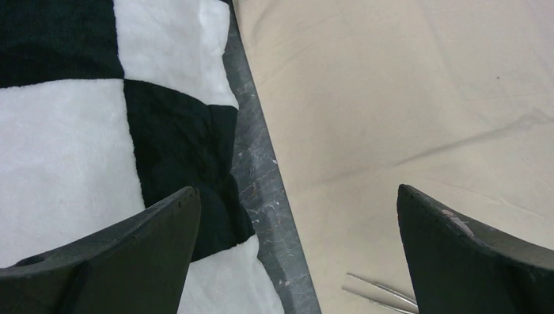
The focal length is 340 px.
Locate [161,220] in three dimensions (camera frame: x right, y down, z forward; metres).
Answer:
(-0.036, 0.020, 0.110)

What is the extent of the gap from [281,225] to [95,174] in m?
0.219

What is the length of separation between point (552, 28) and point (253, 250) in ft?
1.542

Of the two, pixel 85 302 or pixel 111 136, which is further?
pixel 111 136

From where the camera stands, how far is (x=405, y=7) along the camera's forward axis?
442 mm

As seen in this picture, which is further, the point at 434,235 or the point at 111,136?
the point at 111,136

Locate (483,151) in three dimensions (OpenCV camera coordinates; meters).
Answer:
(0.250, -0.007, 0.394)

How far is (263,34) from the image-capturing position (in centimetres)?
45.5

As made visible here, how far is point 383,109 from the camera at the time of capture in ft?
1.368

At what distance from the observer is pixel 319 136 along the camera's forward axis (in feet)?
1.375

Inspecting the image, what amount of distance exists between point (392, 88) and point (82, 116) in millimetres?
335

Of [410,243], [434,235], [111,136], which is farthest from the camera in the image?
[111,136]

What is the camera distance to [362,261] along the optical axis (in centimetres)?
38.4

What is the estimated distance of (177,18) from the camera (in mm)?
344

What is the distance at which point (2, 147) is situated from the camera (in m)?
0.236

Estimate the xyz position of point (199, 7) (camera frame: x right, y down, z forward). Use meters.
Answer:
(-0.087, -0.170, 0.392)

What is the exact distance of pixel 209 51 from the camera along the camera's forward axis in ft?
1.282

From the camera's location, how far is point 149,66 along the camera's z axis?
0.294m

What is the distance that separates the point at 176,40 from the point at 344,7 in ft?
0.781

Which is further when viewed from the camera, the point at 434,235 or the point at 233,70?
the point at 233,70

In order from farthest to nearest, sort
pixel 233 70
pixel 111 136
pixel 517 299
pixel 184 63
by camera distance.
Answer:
pixel 233 70 > pixel 184 63 > pixel 111 136 > pixel 517 299

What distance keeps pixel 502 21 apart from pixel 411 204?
0.439 metres

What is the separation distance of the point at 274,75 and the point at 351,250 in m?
0.236
